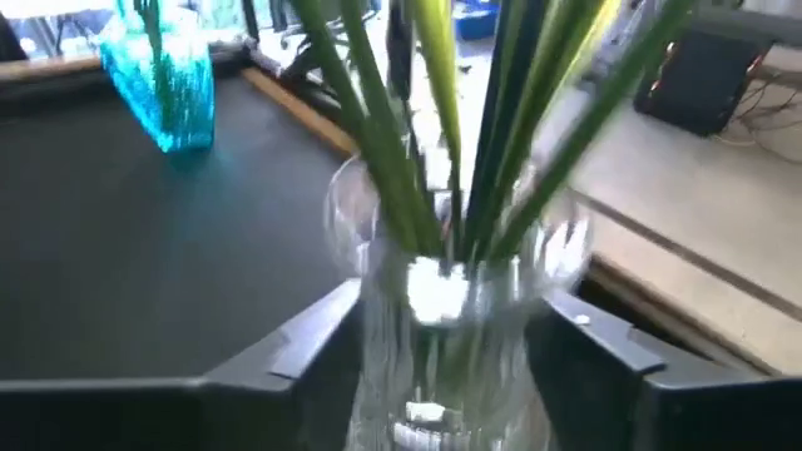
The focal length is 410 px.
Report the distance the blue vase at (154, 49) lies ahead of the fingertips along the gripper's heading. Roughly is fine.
roughly 9 in

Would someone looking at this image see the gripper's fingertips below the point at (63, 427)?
no

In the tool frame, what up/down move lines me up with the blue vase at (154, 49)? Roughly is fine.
3 in up

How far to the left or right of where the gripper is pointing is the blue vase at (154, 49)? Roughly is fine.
8 in left

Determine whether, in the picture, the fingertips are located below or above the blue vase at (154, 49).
below

